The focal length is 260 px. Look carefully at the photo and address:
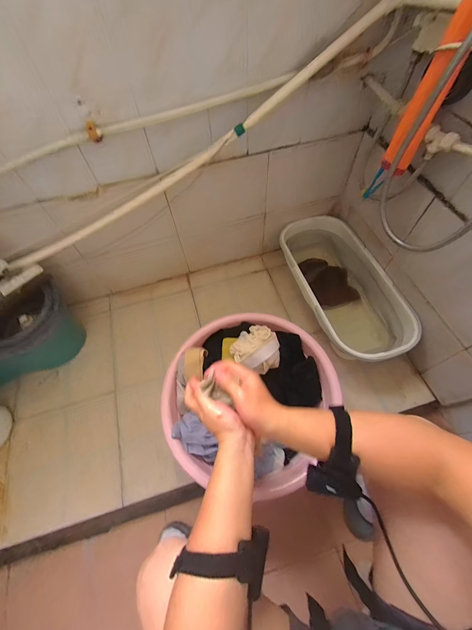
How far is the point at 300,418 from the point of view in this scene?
0.36m

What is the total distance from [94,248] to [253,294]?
0.53 m

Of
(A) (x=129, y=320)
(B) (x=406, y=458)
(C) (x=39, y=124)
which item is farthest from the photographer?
(A) (x=129, y=320)

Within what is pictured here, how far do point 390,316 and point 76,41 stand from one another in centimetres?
95.9

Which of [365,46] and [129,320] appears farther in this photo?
[129,320]

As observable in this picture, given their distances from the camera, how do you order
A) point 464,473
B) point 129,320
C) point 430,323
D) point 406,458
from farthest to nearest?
1. point 129,320
2. point 430,323
3. point 406,458
4. point 464,473

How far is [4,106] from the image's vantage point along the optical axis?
19.22 inches

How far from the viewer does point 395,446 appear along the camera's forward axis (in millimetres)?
320

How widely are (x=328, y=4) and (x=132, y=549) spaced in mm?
1299

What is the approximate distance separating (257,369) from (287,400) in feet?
0.35

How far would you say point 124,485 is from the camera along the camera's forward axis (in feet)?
2.24

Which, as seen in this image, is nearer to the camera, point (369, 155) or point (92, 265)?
point (369, 155)

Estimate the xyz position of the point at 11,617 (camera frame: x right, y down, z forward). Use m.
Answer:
(-0.532, 0.714, 0.615)

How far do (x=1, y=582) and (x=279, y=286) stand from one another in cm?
111.3

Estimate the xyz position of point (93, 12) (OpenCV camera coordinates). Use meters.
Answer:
(-0.239, -0.504, 0.434)

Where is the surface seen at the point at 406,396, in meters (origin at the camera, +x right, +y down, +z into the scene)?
(0.495, 0.235, 0.754)

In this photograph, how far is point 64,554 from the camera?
667mm

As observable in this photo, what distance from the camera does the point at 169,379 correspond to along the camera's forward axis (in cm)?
63.3

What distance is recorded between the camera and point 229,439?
1.179ft

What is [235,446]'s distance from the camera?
35.6 cm

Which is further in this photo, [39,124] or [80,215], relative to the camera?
[80,215]

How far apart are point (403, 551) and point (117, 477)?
65.1 cm

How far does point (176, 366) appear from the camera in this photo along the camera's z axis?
0.65 meters
